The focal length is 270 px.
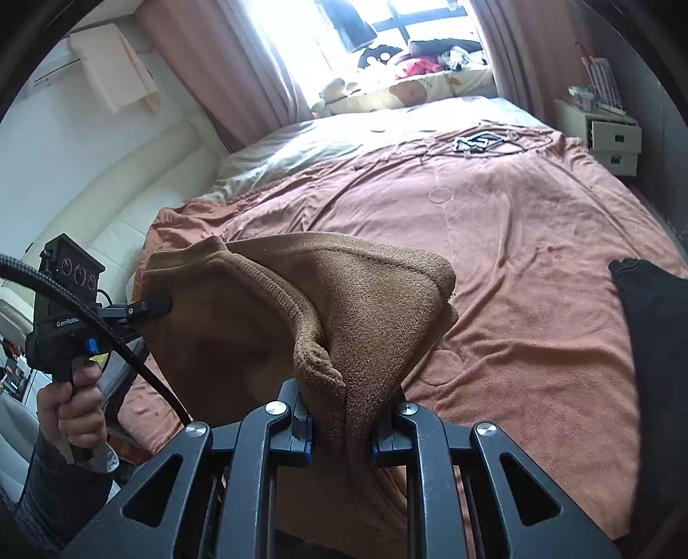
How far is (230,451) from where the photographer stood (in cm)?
6.5

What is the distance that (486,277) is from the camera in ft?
1.138

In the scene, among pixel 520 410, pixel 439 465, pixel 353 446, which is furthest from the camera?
pixel 520 410

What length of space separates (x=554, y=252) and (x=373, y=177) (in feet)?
1.628

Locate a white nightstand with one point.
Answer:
(615, 138)

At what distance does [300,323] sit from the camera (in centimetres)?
10.7

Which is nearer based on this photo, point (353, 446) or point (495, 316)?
point (353, 446)

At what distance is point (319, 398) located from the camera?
85 mm

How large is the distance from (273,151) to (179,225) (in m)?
0.568

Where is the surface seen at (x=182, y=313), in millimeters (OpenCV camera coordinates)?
(-124, 18, 184)

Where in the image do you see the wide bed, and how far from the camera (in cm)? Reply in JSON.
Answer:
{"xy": [538, 258], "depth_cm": 32.2}

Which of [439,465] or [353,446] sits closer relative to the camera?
[439,465]

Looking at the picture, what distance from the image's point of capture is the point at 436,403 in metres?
0.265

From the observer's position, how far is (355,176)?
72.1 cm

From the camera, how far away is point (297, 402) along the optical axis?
90 mm

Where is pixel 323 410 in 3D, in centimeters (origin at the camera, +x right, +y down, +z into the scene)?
(-0.6, 4.1, 8.5)

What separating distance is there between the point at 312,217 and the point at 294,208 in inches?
4.05

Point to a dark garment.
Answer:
(654, 344)

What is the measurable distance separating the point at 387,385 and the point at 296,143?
49.67 inches

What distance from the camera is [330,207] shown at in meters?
0.659
